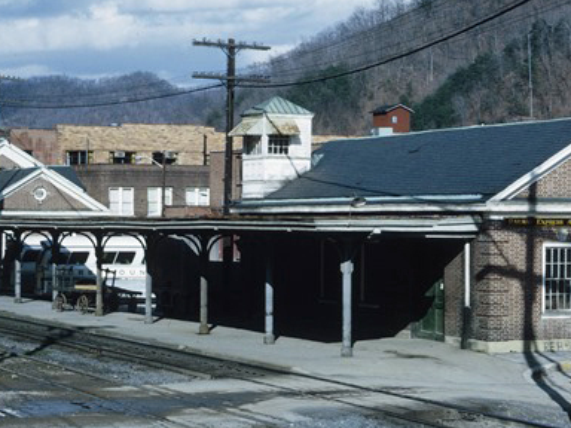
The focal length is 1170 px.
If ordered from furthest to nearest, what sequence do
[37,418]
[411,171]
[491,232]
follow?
[411,171] → [491,232] → [37,418]

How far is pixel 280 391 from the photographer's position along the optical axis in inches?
891

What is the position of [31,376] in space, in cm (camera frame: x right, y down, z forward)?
(-529, 340, 2425)

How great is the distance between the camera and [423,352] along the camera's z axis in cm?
2976

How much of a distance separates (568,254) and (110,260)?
95.1ft

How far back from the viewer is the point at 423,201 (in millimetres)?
31651

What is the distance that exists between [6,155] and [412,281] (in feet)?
135

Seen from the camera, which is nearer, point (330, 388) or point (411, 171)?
point (330, 388)

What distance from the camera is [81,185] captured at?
218 ft

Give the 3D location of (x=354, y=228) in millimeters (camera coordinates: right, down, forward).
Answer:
(1577, 322, 26941)

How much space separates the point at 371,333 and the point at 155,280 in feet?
48.1

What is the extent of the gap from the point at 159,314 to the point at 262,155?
6809 mm

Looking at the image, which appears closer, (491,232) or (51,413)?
(51,413)

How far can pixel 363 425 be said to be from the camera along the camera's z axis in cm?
1860

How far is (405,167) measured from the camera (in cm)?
3578

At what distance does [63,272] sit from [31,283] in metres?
9.02

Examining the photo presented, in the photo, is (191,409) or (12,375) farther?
(12,375)

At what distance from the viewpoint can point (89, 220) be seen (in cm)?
3917

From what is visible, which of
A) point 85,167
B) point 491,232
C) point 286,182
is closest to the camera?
point 491,232

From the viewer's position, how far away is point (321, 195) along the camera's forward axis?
36965 millimetres

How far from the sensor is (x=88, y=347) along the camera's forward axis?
99.1 ft

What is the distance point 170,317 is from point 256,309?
3111 millimetres

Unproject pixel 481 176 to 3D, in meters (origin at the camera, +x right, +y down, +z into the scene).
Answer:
(5.21, -1.02, 31.59)
